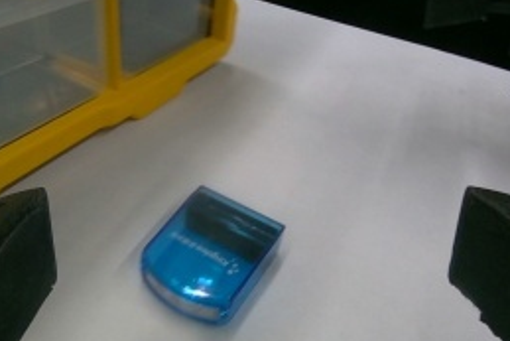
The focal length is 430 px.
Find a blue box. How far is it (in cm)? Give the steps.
Pixel: (211, 251)
Edge pixels: (173, 306), (240, 206)
Size in pixels = √((240 − 173)² + (306 − 206)²) = 120 px
Real size ≈ 6.0 cm
Distance = focal length × real size ÷ size in pixels = 430 × 6.0 ÷ 120 = 21.5 cm
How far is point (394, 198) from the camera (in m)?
0.271
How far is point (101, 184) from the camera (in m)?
0.251
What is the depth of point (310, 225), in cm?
24.5
